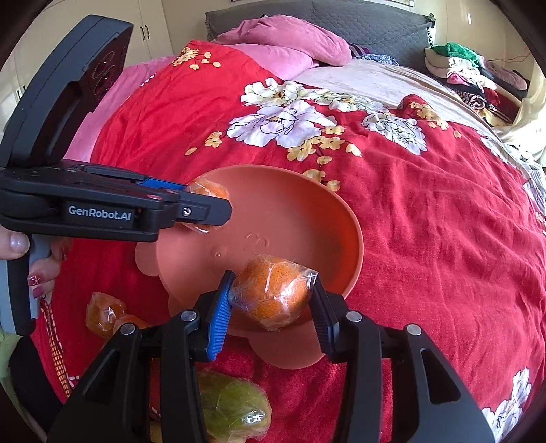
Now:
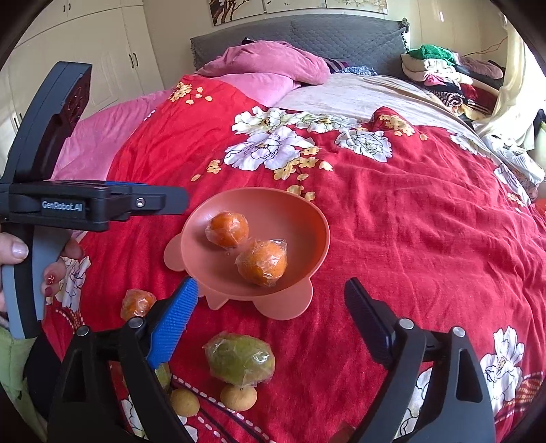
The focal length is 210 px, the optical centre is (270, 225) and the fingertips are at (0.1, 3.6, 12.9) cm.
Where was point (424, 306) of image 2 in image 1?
[464, 352]
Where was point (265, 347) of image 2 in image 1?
[259, 402]
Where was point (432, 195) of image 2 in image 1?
[474, 203]
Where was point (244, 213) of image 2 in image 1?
[246, 197]
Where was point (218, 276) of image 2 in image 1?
[202, 288]
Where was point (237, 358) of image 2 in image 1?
[221, 417]
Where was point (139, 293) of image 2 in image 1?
[105, 299]
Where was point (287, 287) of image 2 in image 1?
[298, 326]
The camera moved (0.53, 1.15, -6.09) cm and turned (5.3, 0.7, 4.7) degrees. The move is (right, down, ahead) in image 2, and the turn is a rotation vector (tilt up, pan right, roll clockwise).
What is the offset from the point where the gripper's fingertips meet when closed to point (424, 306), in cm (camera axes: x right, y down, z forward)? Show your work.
Same point in image 1: (464, 352)
Lens distortion: too large to triangulate
Depth by eye ≈ 12.4 cm
Right of the camera ≈ 12.3 cm
Down from the camera ≈ 6.5 cm
Offset = (right, down, depth) - fingertips = (12.3, 6.5, 12.4) - (0.1, 3.6, 12.9) = (12.2, 2.9, -0.5) cm
Between the fingers? no
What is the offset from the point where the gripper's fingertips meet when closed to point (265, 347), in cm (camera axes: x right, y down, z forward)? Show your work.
Same point in image 1: (259, 402)
Lens distortion: too large to triangulate
Depth by eye ≈ 13.2 cm
Right of the camera ≈ -0.3 cm
Down from the camera ≈ 8.8 cm
Offset = (right, down, depth) - fingertips = (-0.3, 8.8, 13.2) - (0.1, 3.6, 12.9) = (-0.4, 5.2, 0.3) cm
Between the fingers? no
